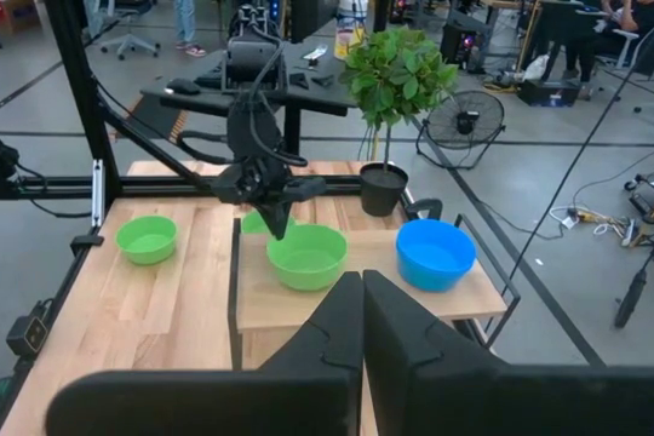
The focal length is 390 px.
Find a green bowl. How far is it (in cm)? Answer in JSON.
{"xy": [147, 236], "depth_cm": 82.9}
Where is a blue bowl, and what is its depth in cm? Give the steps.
Position in the image: (434, 246)
Edges: (397, 255), (475, 255)
Size in the image = 475 − 397 = 78 px
True size ≈ 11.4 cm
Distance from the camera = focal length × true size / size in the image = 390 × 11.4 / 78 = 57.0 cm
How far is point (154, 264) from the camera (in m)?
0.785
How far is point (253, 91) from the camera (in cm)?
44.5
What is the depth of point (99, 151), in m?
0.871
